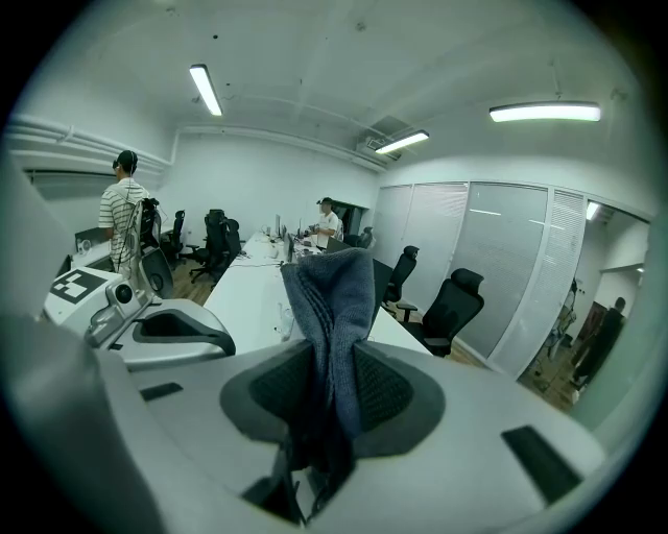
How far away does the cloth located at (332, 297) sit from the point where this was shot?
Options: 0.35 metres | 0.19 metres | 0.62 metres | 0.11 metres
0.11 metres

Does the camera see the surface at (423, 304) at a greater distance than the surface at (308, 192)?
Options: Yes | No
No

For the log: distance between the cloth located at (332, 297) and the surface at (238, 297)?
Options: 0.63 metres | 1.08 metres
1.08 metres

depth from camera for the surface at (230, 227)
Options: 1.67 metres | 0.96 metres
1.67 metres

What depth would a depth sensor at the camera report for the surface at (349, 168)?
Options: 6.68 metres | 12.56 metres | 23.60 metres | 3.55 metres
3.55 metres

